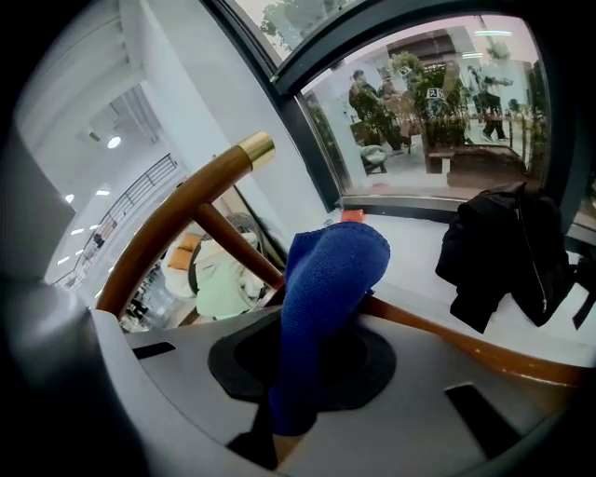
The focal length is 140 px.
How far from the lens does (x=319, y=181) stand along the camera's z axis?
65.8cm

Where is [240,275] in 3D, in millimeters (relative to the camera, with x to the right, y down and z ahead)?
(-257, 151, 524)

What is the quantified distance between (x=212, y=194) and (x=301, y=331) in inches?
4.39

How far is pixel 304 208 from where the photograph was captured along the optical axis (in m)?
0.653

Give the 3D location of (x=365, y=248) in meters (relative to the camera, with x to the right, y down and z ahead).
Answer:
(0.032, 0.006, 0.071)

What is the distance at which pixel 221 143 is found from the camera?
445mm

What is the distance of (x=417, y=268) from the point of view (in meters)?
0.329

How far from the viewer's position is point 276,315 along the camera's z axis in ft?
0.282

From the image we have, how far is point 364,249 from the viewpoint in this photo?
0.071 metres

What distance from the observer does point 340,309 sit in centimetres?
6.9

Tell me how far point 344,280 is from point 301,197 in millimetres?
598

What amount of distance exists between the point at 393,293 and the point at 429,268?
0.124 m

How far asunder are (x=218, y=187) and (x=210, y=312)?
2.104 ft

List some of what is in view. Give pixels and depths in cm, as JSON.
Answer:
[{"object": "blue cloth", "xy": [331, 270], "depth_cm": 6.9}]

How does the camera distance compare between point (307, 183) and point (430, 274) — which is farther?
point (307, 183)

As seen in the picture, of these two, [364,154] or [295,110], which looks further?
[364,154]

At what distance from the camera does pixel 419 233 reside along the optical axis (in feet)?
1.301

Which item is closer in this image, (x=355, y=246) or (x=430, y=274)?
(x=355, y=246)
